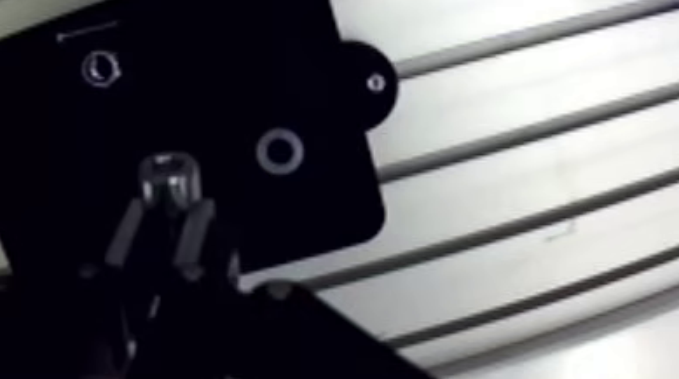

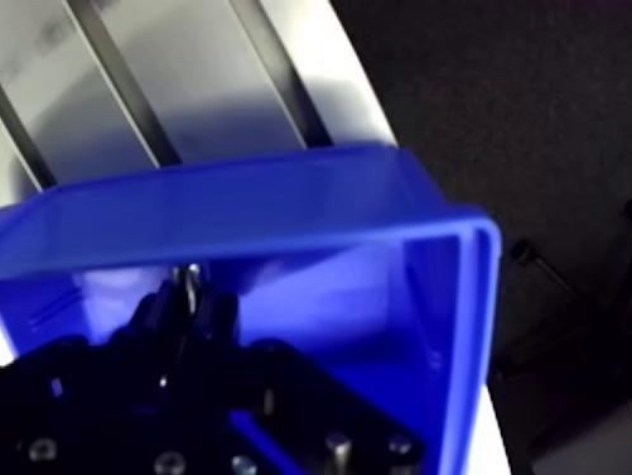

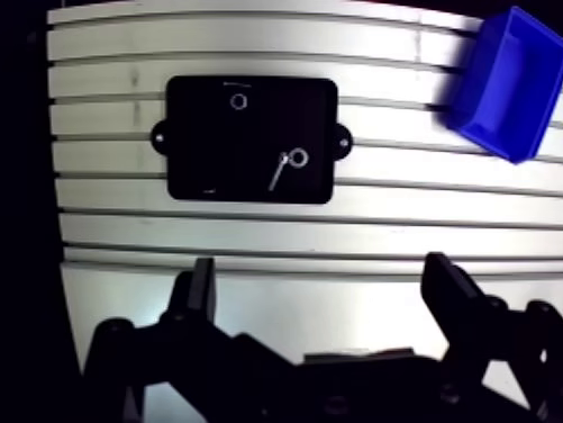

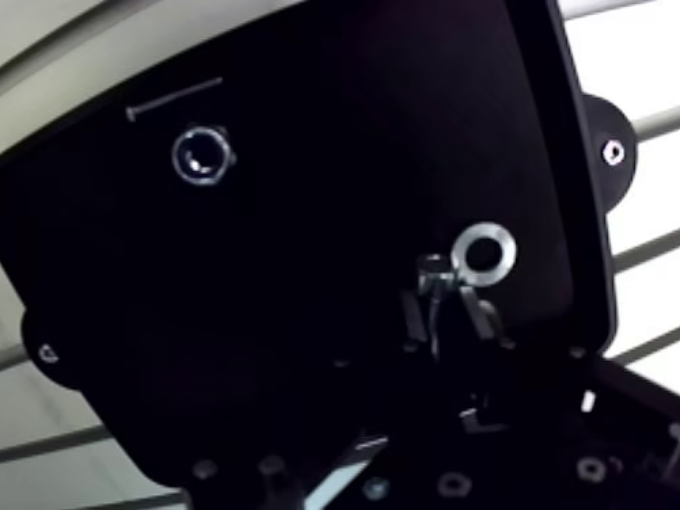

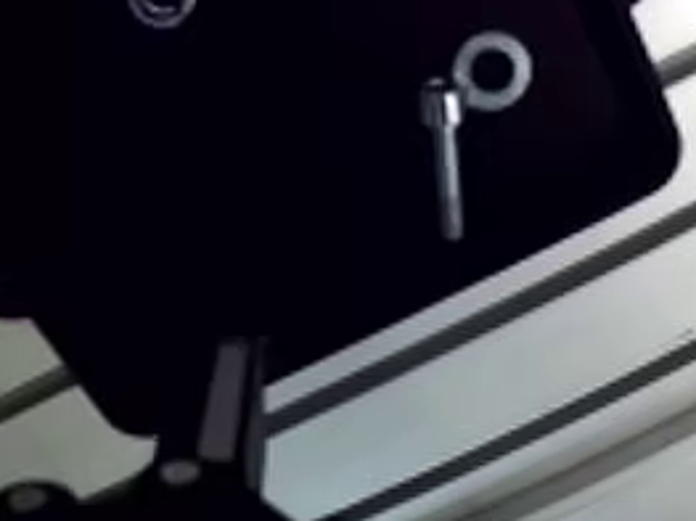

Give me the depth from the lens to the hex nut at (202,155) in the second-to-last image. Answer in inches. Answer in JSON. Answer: {"value_in": 6.0}
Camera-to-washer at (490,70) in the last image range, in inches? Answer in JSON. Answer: {"value_in": 11.4}
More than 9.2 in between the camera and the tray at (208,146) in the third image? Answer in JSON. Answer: {"value": true}
